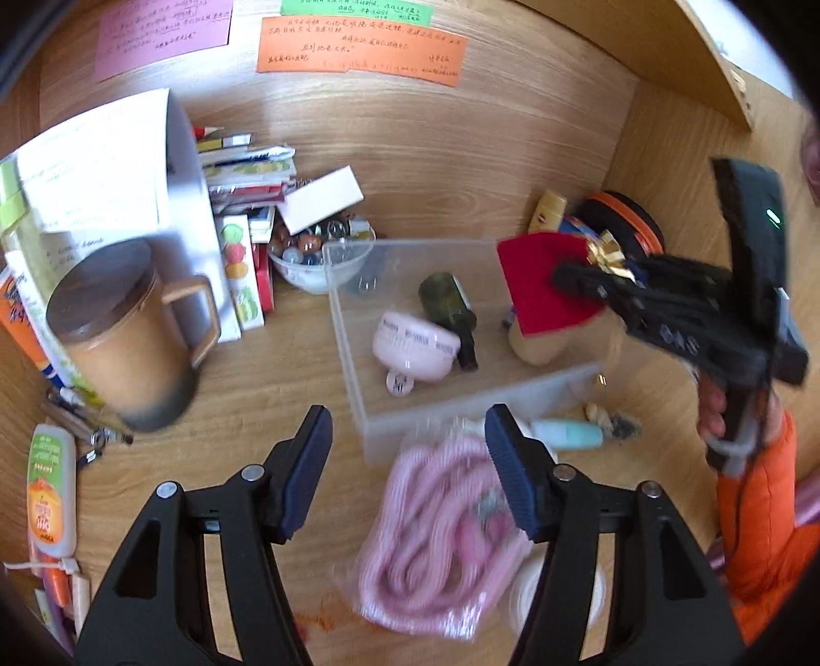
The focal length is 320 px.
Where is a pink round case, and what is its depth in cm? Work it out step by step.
Position in the image: (415, 349)
Endpoints: (373, 343), (449, 373)
Size in pixels = √((449 − 373)² + (373 − 343)²) = 82 px
Actual size ≈ 5.7 cm
Depth = focal length × actual size / size in pixels = 320 × 5.7 / 82 = 22.2 cm
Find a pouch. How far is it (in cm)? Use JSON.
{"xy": [542, 282], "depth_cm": 19.8}
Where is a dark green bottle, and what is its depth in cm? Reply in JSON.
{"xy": [451, 312], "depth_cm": 25.8}
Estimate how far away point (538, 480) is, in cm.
7.1
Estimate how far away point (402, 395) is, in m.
0.24
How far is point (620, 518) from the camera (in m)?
0.06
